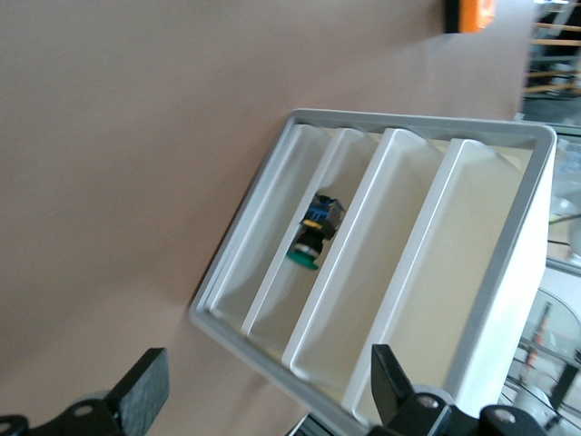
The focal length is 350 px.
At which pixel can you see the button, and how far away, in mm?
(313, 243), 373 mm

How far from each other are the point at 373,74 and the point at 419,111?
19.8 centimetres

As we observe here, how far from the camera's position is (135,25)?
0.296 m

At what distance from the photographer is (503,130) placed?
29.7cm

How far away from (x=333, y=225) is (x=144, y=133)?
0.207 metres

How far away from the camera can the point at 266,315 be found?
0.371 m

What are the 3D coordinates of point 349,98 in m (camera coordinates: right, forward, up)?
(0.084, 0.532, 0.187)

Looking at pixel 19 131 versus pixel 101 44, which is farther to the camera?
pixel 101 44

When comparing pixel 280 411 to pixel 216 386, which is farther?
pixel 280 411

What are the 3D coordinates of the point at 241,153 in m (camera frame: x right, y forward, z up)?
(-0.062, 0.415, 0.081)

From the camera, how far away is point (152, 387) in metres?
0.135

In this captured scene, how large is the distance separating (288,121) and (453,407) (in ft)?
1.271

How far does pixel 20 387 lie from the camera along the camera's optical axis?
1.017 feet

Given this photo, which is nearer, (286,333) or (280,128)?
(286,333)

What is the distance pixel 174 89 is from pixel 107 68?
0.061 m

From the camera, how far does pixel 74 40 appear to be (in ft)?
0.881

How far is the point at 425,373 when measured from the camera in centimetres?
28.0

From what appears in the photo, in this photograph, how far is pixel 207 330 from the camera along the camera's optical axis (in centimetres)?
39.2
